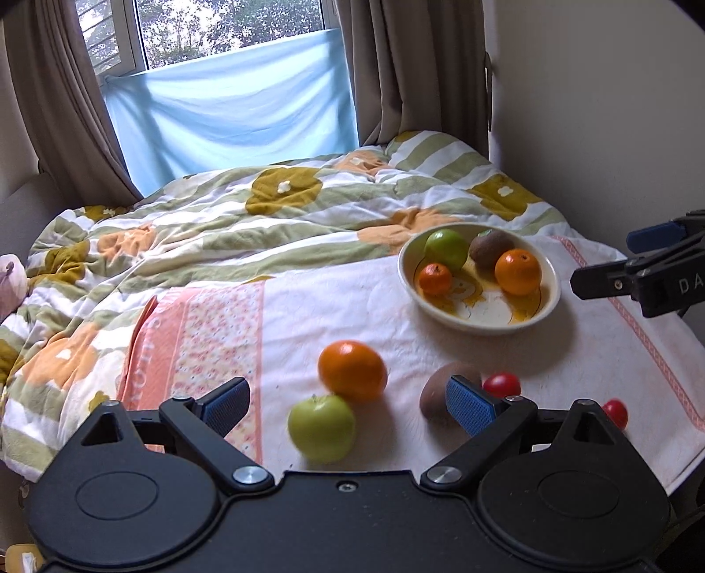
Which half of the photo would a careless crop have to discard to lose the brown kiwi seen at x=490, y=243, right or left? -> Right
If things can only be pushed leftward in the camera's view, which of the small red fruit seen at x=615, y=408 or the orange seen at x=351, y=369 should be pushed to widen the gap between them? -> The orange
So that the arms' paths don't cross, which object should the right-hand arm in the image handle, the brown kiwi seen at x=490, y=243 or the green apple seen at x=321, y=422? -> The brown kiwi
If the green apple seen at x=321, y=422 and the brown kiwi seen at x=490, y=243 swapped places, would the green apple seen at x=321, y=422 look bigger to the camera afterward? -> No
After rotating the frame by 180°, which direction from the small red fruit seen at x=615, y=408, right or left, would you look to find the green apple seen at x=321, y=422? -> Right
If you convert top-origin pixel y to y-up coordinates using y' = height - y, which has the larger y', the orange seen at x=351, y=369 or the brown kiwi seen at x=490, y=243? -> The brown kiwi
